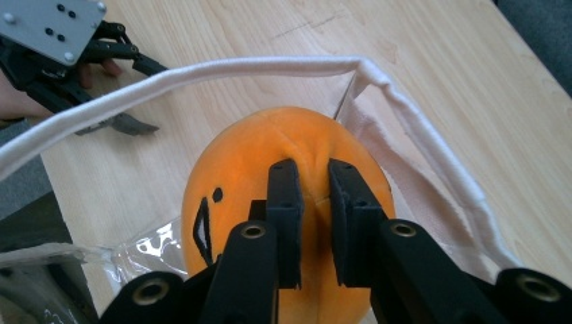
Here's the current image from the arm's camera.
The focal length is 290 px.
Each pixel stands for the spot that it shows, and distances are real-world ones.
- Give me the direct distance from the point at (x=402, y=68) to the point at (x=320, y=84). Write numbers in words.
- eleven centimetres
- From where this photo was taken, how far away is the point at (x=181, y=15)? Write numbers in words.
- thirty-seven centimetres
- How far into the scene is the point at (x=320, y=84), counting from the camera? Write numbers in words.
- thirty-six centimetres
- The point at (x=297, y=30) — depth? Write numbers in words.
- thirty-seven centimetres
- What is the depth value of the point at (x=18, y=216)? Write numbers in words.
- thirty-nine centimetres
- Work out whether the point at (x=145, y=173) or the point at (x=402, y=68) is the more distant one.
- the point at (x=402, y=68)
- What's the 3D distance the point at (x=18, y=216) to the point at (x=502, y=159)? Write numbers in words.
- sixty-three centimetres
